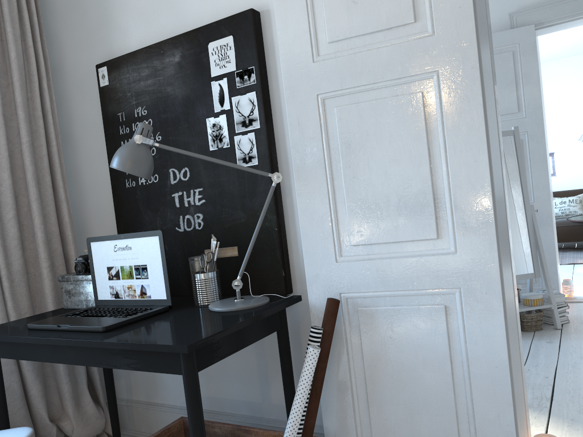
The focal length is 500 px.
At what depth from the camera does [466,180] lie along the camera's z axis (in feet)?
5.38

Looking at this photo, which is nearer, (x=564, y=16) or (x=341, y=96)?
(x=341, y=96)

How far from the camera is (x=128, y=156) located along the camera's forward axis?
69.9 inches

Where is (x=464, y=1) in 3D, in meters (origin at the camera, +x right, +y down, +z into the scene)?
(0.55, -0.72, 1.60)

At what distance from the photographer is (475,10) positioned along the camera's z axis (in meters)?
1.66

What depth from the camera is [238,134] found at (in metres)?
2.10

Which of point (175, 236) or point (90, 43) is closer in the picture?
point (175, 236)

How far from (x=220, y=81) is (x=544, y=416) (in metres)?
2.10

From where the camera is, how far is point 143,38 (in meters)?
2.39

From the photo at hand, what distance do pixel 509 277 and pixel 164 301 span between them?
1.29 metres

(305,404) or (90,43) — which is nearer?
(305,404)

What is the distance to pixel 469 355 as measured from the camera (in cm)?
168

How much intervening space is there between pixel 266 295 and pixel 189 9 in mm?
1305

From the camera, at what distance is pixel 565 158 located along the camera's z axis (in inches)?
303

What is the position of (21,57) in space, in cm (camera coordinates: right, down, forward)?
(-133, -84, 249)

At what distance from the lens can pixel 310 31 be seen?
5.87 feet

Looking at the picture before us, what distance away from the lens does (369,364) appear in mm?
1811

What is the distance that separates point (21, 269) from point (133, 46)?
118 cm

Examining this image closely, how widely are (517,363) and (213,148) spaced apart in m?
1.47

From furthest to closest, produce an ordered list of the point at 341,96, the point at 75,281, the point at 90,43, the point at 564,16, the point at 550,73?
the point at 550,73 → the point at 564,16 → the point at 90,43 → the point at 75,281 → the point at 341,96

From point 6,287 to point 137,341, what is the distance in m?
1.14

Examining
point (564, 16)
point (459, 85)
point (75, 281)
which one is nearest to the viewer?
point (459, 85)

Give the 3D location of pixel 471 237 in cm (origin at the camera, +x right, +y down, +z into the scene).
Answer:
(59, 3, 165)
